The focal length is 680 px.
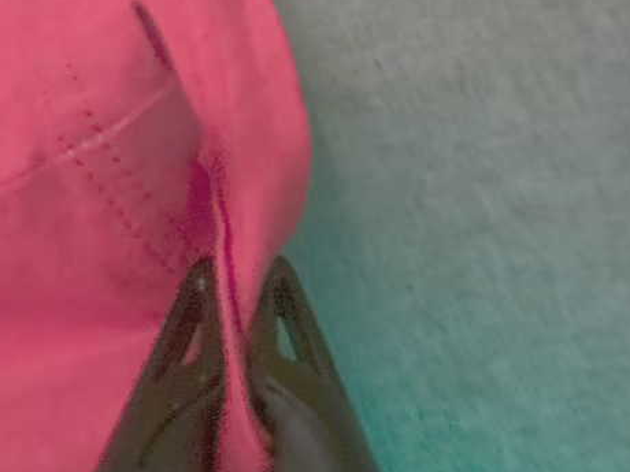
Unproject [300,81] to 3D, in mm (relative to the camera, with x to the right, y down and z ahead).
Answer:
(-3, -31, 137)

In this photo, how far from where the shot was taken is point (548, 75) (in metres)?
0.134

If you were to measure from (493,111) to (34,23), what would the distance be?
9.9cm

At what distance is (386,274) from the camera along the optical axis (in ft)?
0.402

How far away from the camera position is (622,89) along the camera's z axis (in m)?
0.132

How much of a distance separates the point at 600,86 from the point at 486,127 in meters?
0.023

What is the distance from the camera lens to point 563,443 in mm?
113

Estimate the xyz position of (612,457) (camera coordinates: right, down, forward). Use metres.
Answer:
(0.046, 0.035, 0.112)

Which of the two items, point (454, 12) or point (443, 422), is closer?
point (443, 422)

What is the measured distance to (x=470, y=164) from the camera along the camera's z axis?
12.9 cm

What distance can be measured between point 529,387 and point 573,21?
0.238 feet

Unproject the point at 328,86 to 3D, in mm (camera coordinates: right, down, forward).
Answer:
(2, -30, 136)

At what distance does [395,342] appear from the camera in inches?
4.67

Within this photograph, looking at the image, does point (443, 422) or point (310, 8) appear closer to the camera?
point (443, 422)

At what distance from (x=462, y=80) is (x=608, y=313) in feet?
0.166

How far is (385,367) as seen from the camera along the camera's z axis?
117 millimetres

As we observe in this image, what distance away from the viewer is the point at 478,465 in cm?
11.3

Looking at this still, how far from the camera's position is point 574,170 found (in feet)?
0.417

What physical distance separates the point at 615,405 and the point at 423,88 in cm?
6.5
